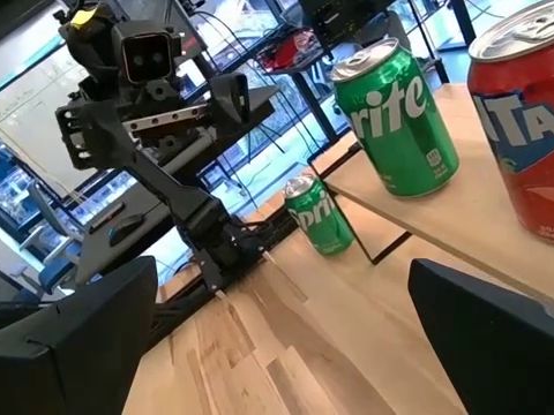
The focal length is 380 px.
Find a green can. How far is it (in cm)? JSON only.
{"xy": [382, 90], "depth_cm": 27.3}
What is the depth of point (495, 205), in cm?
26.6
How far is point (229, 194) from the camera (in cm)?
339.3
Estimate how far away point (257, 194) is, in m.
3.047
